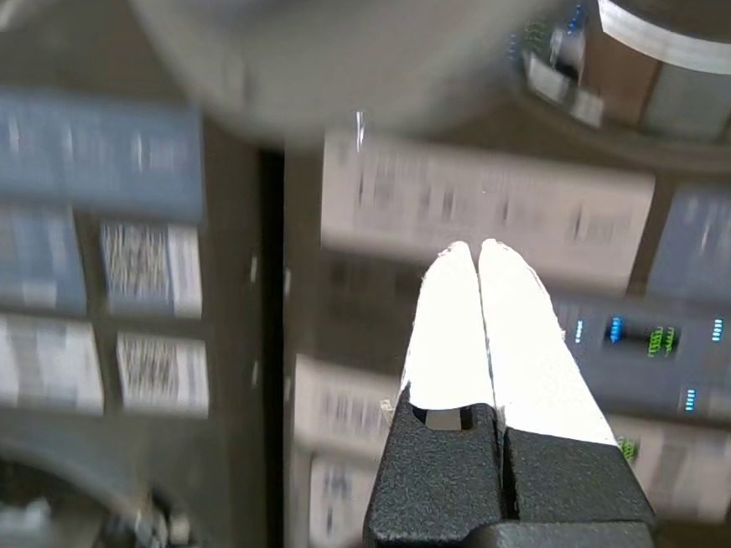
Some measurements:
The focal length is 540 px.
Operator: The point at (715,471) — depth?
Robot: 52.2 centimetres or so.
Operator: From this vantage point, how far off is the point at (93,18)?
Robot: Maybe 49.0 centimetres.
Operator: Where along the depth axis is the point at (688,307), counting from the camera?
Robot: Estimated at 45.4 centimetres.
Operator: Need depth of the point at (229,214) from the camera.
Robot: It's about 56.1 centimetres away.
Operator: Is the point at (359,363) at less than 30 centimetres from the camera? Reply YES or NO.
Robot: NO
